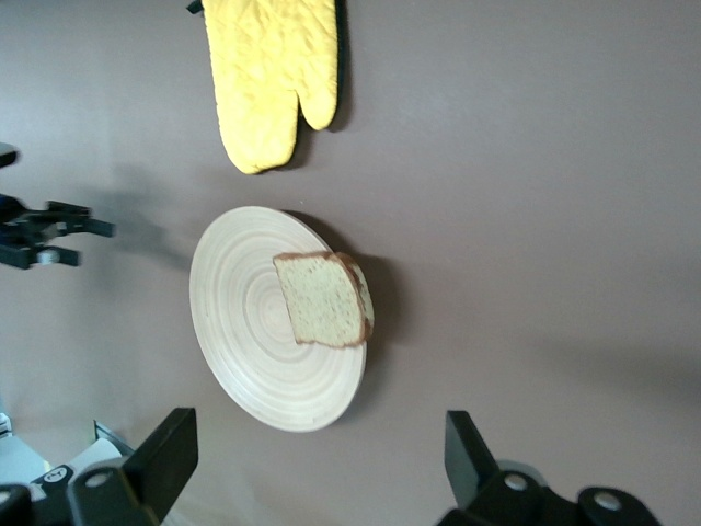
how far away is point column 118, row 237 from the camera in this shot 75.9 cm.
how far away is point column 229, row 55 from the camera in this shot 48.8 cm.
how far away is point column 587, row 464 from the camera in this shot 40.2 cm.
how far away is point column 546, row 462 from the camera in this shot 42.4 cm.
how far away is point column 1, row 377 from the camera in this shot 123.6 cm.
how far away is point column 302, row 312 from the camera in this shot 50.3 cm.
